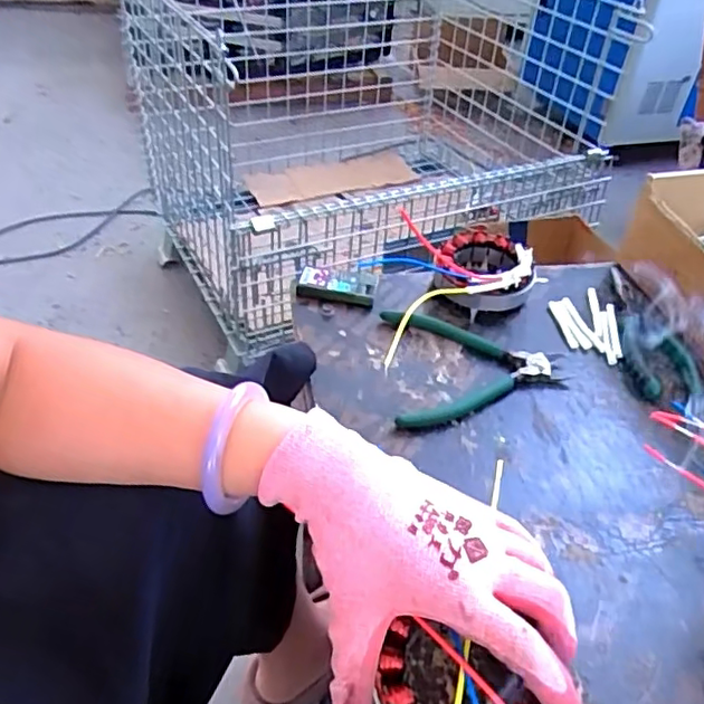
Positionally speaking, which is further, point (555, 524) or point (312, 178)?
point (312, 178)

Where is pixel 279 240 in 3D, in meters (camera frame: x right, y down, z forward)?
(-0.116, -0.179, 1.052)

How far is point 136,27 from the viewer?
1292 millimetres

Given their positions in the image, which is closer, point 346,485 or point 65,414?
point 346,485

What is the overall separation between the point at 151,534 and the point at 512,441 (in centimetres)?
24.8

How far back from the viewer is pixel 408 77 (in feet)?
6.214

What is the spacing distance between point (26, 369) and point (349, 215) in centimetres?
80.7

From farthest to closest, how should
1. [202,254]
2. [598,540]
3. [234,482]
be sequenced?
[202,254] → [598,540] → [234,482]

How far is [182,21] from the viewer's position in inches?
48.18

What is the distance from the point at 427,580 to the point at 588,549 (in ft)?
0.518

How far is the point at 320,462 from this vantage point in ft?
1.011

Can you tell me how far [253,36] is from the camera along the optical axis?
1.705 m

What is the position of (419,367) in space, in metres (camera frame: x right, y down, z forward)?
(0.052, 0.012, 0.506)

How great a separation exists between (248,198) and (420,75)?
2.186 ft

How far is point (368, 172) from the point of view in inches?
73.35

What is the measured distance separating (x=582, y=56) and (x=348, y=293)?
0.974m

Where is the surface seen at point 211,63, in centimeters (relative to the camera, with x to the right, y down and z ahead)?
(-26.2, -54.0, 121.8)

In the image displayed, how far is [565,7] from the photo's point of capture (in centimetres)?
126.4

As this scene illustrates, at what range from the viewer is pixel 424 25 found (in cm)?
171.8

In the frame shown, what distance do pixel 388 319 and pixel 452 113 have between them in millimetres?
1442

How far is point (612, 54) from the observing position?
4.034ft

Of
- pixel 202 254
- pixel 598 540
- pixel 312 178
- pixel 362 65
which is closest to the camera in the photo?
pixel 598 540

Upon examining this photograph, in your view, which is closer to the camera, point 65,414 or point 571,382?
point 65,414
